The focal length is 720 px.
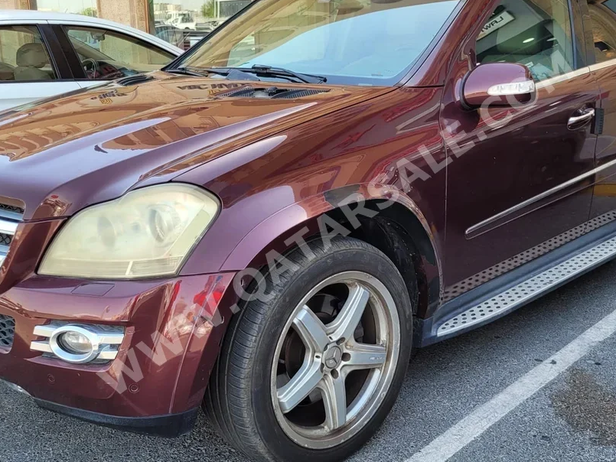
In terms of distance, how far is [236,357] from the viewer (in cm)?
214

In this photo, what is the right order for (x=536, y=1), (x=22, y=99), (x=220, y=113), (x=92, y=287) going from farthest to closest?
(x=22, y=99) → (x=536, y=1) → (x=220, y=113) → (x=92, y=287)

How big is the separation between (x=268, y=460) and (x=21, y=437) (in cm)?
107

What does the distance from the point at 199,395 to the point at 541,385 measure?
1601mm

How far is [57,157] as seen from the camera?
2.27 m

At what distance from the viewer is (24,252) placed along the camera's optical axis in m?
2.11

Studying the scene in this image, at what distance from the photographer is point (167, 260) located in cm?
203

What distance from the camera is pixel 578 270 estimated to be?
3331mm

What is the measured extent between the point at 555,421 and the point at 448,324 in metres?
0.55

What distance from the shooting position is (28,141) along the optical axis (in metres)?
2.47

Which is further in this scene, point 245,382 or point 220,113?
point 220,113

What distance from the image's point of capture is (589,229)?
3.56 meters

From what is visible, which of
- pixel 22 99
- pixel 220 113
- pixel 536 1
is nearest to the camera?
pixel 220 113

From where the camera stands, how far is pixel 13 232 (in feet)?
7.03

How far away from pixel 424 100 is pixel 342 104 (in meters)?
0.32

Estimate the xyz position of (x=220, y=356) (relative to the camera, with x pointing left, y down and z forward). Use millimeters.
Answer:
(258, 371, 2155)

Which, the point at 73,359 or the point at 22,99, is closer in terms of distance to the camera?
the point at 73,359

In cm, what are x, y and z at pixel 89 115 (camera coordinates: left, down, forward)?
(81, -43, 271)

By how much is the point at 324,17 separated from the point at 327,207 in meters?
1.40

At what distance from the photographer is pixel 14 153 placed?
7.82 feet

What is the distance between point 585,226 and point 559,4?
1074mm

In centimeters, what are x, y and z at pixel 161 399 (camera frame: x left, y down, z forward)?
(41, 48, 206)
